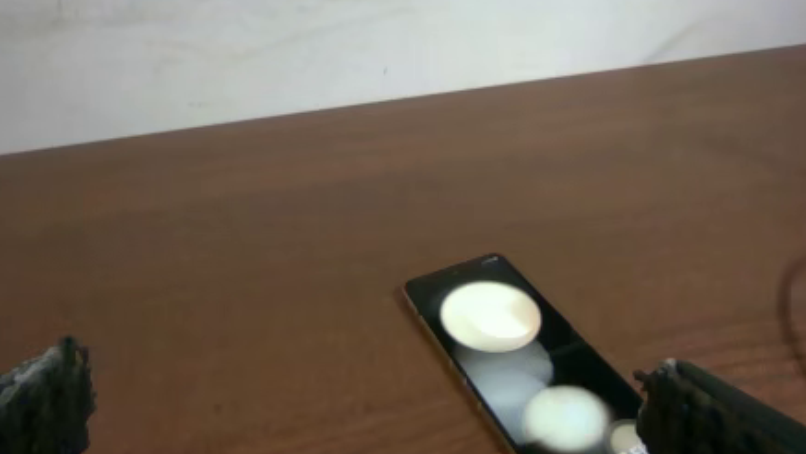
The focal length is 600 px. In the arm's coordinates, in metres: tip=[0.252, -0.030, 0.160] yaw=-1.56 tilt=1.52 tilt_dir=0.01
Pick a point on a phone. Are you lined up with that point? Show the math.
Phone: at (559, 405)
Going straight down, the gripper lands: below the image
Gap right in the image ≈ 0.073 m
Gap up in the image ≈ 0.129 m
Image right, in the arm's axes = (cos(yaw), sin(yaw)) = (cos(-1.56), sin(-1.56)) = (0.011, -1.000)
Image up, in the arm's axes = (-sin(yaw), cos(yaw)) = (1.000, 0.011)
Move = gap right · image right + gap up · image up = 0.073 · (0.011, -1.000) + 0.129 · (1.000, 0.011) = (0.130, -0.072) m
Goal = tip + move = (0.252, -0.030) + (0.130, -0.072) = (0.382, -0.102) m
Distance to move = √(0.130² + (-0.072)²) = 0.149 m
Lined up (within 0.02 m)? 0.149 ≥ 0.02, so no
